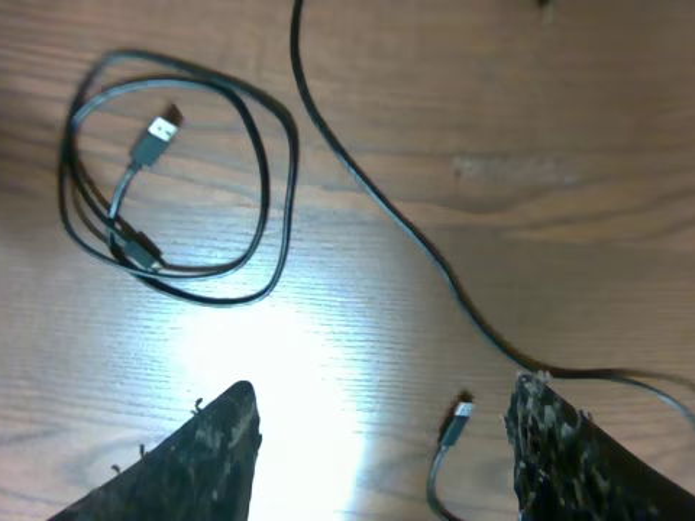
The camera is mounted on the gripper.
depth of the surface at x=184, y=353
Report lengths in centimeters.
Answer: Roughly 35.0cm.
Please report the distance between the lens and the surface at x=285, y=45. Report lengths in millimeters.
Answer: The surface at x=285, y=45 sits about 286mm away.
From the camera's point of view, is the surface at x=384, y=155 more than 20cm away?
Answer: Yes.
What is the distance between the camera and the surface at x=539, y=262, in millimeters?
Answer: Somewhere near 321mm.
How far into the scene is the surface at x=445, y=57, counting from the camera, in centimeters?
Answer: It's roughly 28.5cm from the lens.
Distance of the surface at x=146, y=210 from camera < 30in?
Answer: Yes.
